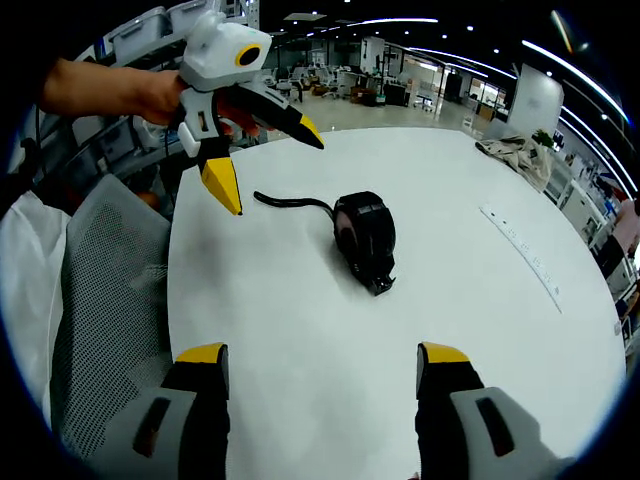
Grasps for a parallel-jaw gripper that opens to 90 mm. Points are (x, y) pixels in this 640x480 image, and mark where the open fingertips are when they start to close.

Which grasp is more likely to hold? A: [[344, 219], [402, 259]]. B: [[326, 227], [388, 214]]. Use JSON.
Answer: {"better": "B", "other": "finger_hits_object"}

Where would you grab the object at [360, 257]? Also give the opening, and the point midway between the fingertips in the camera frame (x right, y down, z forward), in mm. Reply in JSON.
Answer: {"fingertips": [[333, 236], [395, 225]], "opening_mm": 76, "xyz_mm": [47, -18, 227]}

